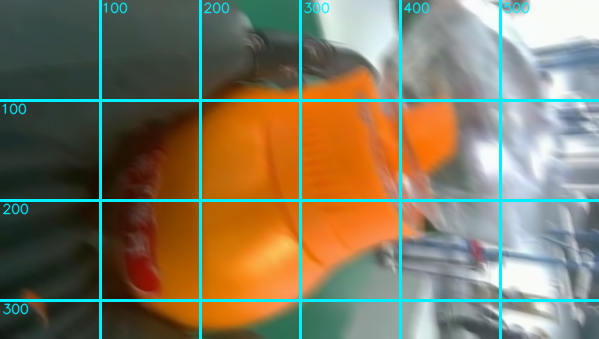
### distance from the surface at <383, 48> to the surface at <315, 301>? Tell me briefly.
The 3D distance between the surface at <383, 48> and the surface at <315, 301> comes to 28.9 in.

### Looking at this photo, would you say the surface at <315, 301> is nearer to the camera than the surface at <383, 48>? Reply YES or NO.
YES.

